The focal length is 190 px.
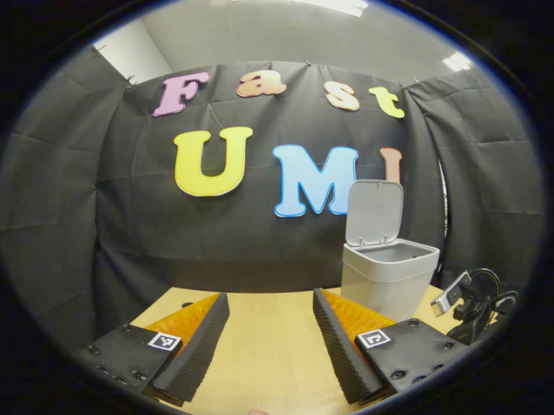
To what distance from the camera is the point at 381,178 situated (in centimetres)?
82.8

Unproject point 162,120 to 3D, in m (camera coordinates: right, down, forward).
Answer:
(-0.570, -0.514, 0.705)

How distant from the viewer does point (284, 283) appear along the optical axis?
2.517 ft

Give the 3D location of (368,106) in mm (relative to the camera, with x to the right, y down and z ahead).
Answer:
(525, -649, 806)

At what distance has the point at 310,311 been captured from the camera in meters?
0.570

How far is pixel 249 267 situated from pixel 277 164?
0.506 m

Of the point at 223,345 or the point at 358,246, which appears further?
the point at 358,246

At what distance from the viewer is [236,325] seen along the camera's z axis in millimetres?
473

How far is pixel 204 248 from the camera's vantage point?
713mm

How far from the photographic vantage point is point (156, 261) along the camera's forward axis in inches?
26.96

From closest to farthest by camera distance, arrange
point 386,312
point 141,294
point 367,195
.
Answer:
point 386,312 → point 367,195 → point 141,294

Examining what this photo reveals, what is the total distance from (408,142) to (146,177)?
1.441 m

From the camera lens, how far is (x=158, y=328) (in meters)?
0.065

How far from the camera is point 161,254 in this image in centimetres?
68.7

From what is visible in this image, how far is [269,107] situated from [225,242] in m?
0.724

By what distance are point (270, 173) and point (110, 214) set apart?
83.1 cm

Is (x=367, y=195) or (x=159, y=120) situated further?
(x=159, y=120)

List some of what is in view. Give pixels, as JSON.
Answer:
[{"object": "stand", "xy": [468, 305]}]
